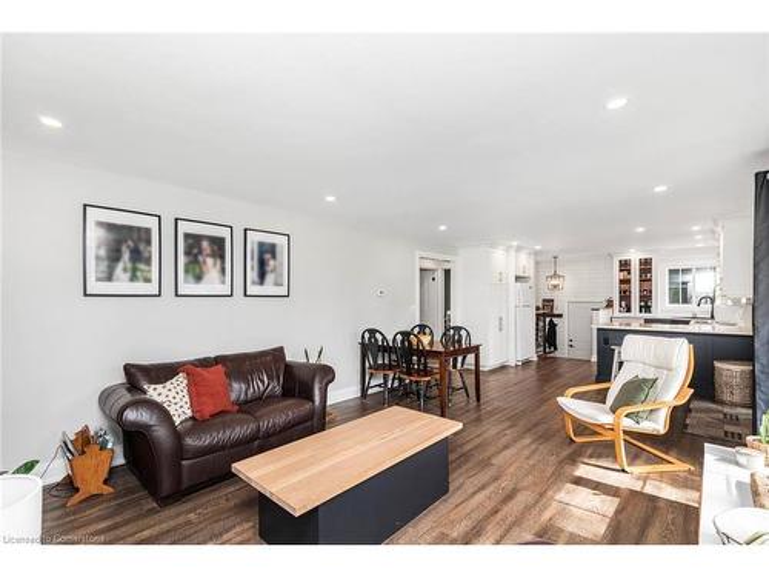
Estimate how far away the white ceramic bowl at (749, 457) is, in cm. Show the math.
Edge pixels: (734, 455), (765, 463)
Real span ≈ 15.6 cm
Span in the image = sqrt((765 - 734)^2 + (463 - 455)^2) = 32 px
Focal length ≈ 350 px
Depth = focal length * real span / span in the image = 350 * 15.6 / 32 = 170.6 cm
